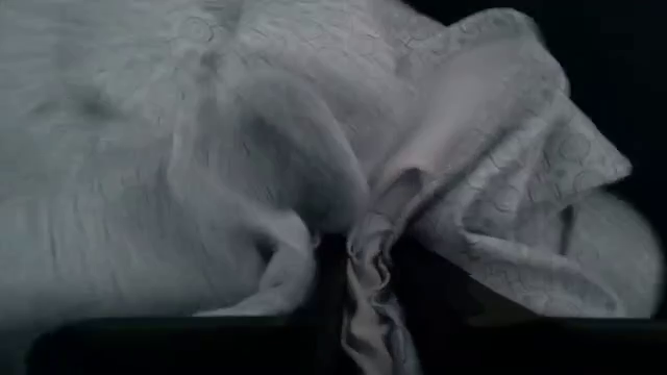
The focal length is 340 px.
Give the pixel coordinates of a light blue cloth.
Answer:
[208, 156]

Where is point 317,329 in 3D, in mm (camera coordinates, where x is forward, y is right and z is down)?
(55, -3, 23)

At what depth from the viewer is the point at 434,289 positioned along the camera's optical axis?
72mm

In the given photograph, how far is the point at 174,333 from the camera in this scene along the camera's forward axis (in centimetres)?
3.5

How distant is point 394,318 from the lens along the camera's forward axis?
0.087 metres

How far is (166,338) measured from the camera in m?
0.036

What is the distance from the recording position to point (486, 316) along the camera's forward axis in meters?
0.057

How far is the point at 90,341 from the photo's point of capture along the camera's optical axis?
3.6 centimetres

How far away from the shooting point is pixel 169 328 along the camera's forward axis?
0.116 feet

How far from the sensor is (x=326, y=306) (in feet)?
0.210
